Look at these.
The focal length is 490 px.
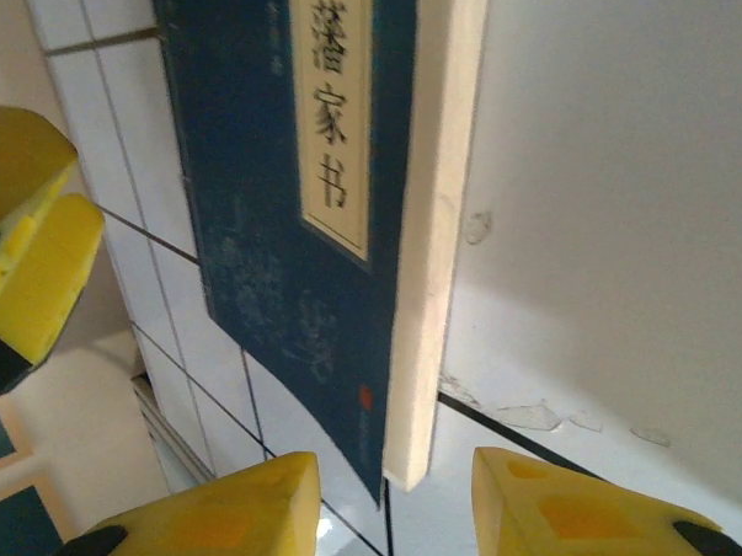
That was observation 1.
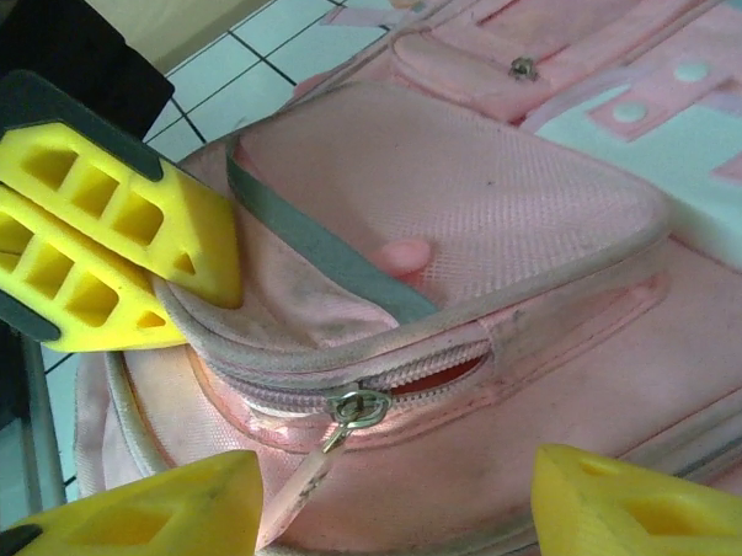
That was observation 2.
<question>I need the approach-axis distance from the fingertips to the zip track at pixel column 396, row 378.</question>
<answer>0.7 inches.</answer>
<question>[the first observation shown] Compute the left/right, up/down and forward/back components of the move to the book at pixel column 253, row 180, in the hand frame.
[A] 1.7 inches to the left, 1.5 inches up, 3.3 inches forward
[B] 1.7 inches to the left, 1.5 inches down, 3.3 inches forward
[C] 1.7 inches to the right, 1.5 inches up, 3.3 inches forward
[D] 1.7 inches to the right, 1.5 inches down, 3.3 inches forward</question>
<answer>A</answer>
